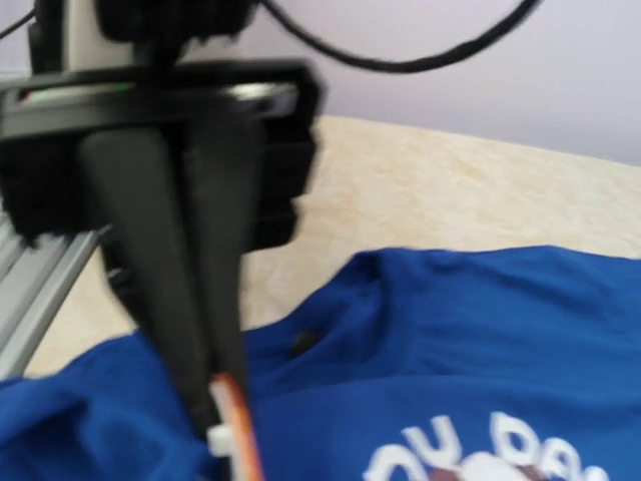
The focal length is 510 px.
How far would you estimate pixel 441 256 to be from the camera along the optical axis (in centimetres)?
36.0

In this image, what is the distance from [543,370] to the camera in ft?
0.945

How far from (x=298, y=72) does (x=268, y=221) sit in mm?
52

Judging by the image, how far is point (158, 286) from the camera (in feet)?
0.378

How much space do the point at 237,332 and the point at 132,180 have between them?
4.4cm

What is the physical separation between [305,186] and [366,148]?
0.349 meters

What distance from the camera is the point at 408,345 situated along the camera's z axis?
0.284 m

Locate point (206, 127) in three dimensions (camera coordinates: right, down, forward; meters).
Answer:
(-0.028, -0.029, 0.128)

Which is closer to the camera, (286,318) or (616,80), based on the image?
(286,318)

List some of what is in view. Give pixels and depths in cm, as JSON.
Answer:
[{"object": "shirt", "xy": [481, 341], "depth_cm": 30.2}, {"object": "brooch", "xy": [238, 426], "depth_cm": 10.3}]

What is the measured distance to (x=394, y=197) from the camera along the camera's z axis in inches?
17.44

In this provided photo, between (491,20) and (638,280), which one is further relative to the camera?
(491,20)

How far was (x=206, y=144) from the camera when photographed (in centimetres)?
12.7

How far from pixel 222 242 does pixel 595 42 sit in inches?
24.03

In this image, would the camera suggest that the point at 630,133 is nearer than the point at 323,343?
No

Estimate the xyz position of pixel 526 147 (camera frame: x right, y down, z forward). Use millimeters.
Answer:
(253, -111, 582)

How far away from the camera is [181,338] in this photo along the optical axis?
0.114m

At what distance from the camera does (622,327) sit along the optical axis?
0.329m
